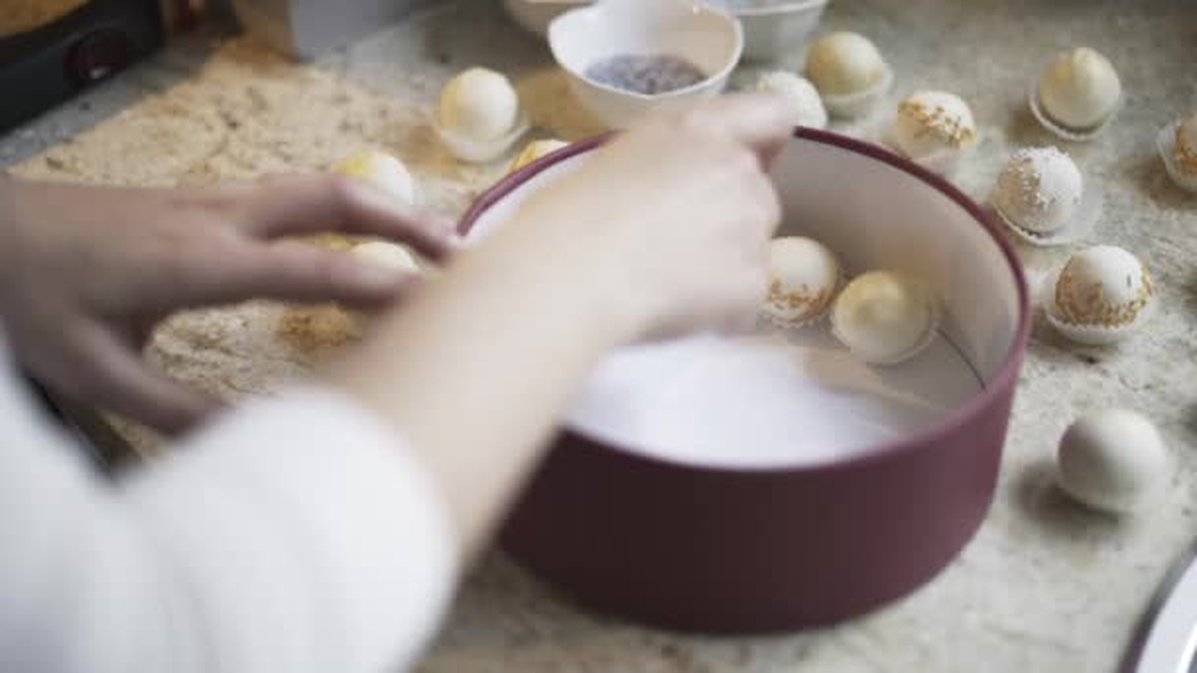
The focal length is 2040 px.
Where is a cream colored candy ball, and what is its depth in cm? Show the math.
Position in the image: (884, 317)
Edges: (831, 321), (938, 311)
Span in the image = sqrt((938 - 831)^2 + (321 - 311)^2) = 107 px
Actual span ≈ 3.4 cm
Distance = focal length * actual span / span in the image = 2040 * 3.4 / 107 = 64.8 cm
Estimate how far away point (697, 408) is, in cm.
62.5
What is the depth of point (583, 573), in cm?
57.8
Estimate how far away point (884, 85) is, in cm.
79.5
